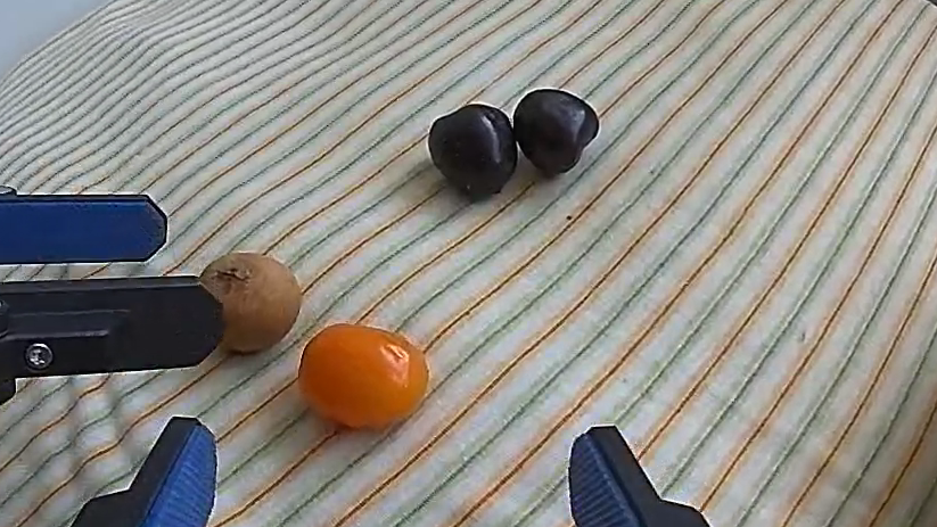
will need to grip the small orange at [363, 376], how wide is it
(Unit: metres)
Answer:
0.029 metres.
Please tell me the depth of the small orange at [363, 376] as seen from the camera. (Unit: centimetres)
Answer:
15.2 centimetres.
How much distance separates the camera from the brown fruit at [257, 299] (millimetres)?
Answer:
168 millimetres.
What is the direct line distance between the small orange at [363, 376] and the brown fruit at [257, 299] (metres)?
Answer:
0.035 metres.
